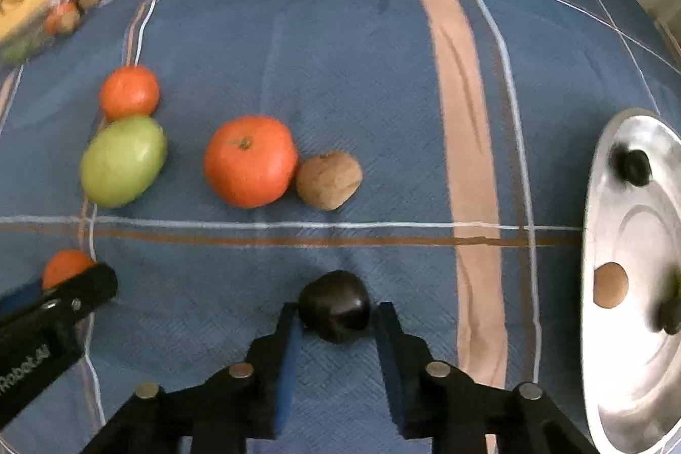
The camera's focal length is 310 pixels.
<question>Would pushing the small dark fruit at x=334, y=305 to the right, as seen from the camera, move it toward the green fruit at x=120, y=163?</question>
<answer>No</answer>
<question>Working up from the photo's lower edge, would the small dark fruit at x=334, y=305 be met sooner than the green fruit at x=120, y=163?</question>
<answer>Yes</answer>
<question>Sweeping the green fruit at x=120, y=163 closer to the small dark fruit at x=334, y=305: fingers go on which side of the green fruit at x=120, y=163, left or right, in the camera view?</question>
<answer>Left</answer>
